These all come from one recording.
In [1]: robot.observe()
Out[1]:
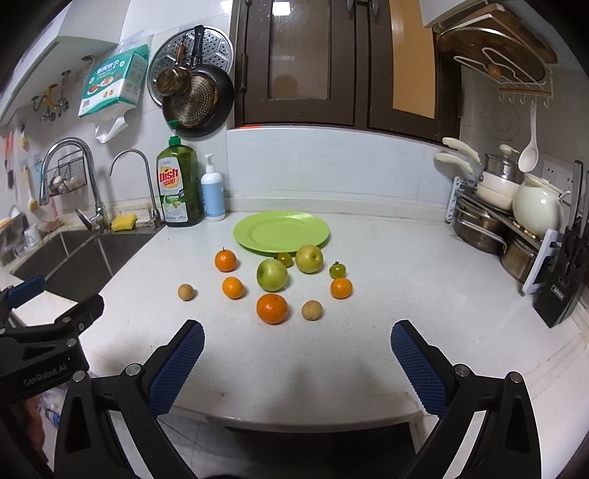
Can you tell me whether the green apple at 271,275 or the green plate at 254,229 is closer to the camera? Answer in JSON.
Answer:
{"answer": "green apple"}
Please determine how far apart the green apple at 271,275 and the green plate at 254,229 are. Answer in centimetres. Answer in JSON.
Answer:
{"answer_cm": 23.5}
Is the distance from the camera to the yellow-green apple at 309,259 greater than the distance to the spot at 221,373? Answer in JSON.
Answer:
{"answer": true}
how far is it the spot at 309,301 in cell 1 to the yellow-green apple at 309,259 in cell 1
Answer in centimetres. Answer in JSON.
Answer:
{"answer_cm": 9.2}
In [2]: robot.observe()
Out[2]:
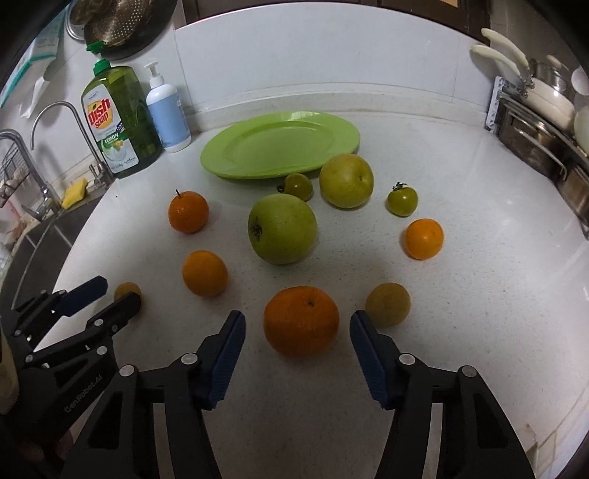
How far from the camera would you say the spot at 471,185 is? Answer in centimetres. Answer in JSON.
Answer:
{"answer_cm": 22.5}
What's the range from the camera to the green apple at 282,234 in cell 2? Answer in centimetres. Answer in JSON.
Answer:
{"answer_cm": 14.4}
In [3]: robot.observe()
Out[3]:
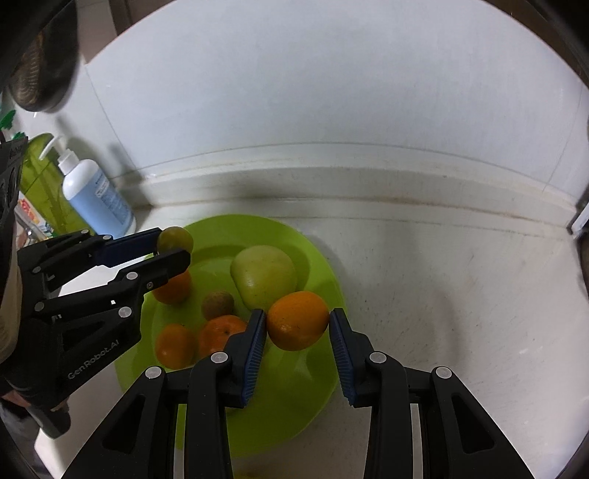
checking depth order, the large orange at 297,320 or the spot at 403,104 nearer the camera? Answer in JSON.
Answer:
{"answer": "large orange at 297,320"}
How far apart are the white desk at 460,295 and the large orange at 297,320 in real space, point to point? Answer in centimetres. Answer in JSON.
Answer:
{"answer_cm": 16.2}
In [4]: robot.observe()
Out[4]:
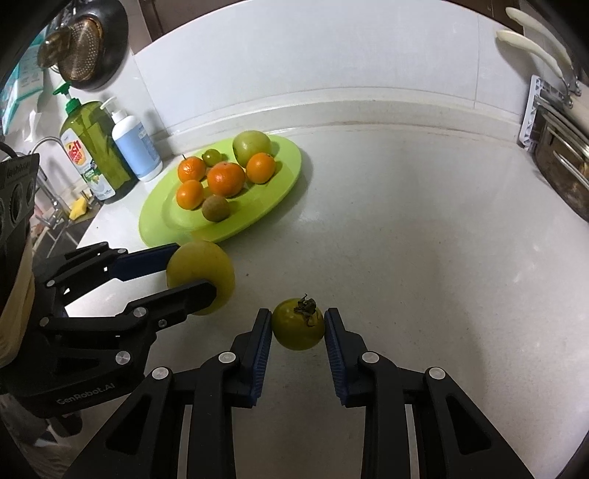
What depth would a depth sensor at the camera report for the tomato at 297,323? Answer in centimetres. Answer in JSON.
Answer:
{"answer_cm": 10.7}
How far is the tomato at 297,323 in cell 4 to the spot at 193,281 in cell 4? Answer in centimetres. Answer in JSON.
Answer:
{"answer_cm": 6.9}
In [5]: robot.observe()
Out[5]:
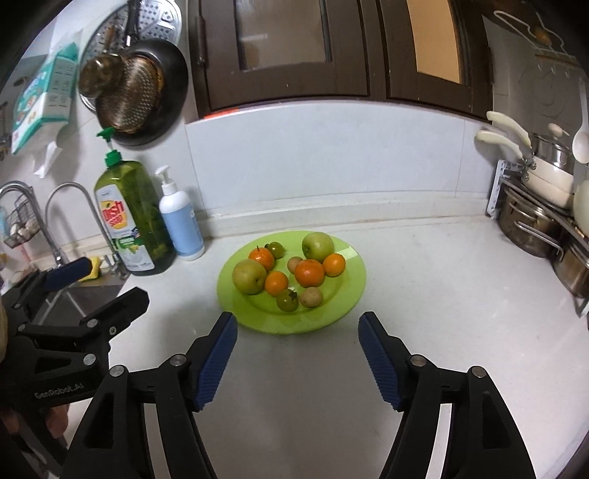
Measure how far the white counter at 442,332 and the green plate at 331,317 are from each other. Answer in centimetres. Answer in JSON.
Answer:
{"answer_cm": 15.1}
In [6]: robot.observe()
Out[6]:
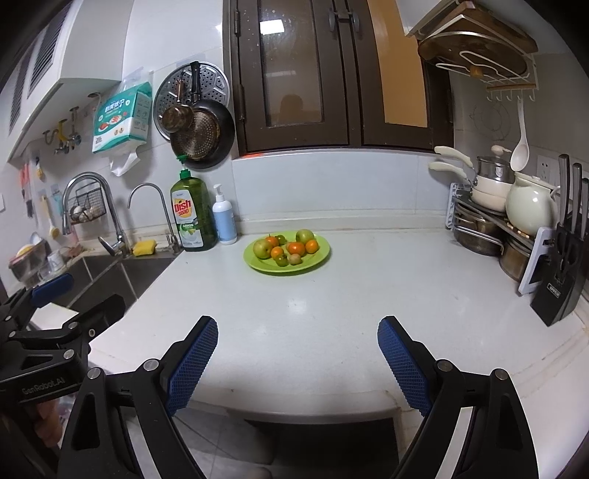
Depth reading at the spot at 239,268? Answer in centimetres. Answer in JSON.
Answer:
{"answer_cm": 55.4}
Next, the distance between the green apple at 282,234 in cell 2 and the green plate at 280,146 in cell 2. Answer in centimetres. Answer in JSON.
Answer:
{"answer_cm": 20.2}
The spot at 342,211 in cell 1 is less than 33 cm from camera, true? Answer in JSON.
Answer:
{"answer": false}
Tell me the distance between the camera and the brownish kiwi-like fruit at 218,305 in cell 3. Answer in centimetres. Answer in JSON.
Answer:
{"answer_cm": 16.3}
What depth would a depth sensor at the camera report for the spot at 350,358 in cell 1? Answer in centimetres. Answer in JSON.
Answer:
{"answer_cm": 25.4}
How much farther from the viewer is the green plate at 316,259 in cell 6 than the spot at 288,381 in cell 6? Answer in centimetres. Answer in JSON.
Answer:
{"answer_cm": 25.6}
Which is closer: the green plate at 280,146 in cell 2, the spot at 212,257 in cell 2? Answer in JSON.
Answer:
{"answer": "spot at 212,257 in cell 2"}
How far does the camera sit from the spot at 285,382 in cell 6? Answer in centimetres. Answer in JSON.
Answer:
{"answer_cm": 27.3}
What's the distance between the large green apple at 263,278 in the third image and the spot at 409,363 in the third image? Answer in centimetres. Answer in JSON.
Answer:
{"answer_cm": 12.9}
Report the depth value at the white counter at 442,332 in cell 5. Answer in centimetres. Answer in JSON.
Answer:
{"answer_cm": 23.9}
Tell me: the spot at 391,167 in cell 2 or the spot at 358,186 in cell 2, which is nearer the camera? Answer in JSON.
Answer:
{"answer": "spot at 358,186 in cell 2"}
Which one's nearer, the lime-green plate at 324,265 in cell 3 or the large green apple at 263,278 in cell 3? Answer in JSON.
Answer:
{"answer": "large green apple"}
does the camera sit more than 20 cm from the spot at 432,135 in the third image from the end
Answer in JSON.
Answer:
{"answer": true}
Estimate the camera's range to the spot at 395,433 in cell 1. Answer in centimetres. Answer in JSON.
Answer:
{"answer_cm": 18.2}
